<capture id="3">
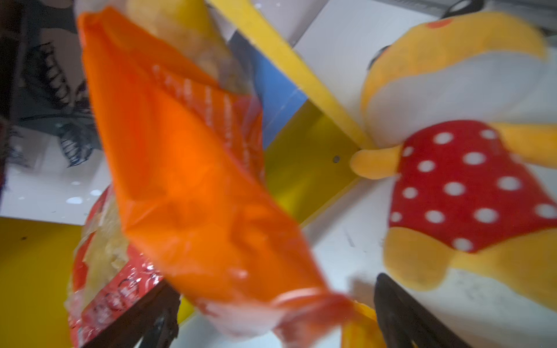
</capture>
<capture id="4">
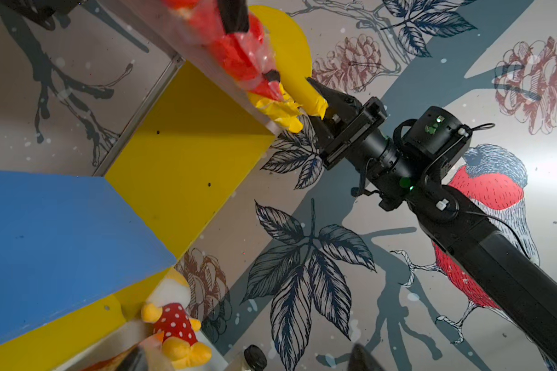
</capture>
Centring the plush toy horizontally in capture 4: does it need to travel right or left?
right
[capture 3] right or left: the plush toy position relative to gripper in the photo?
right
